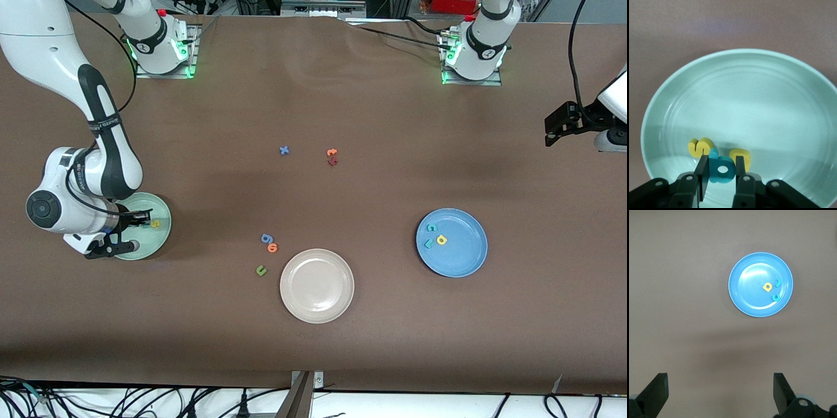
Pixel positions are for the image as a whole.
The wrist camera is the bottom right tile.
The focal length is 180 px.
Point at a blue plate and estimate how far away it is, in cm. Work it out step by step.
Pixel: (749, 295)
Opposite edges: (728, 284), (793, 284)
Apparent size = 793 - 728 = 65 px
Real size ≈ 19.9 cm
Depth = focal length × real size / apparent size = 180 × 19.9 / 65 = 55.1 cm
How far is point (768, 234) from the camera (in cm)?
55.0
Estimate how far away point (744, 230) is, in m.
0.548
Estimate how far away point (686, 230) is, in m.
0.548
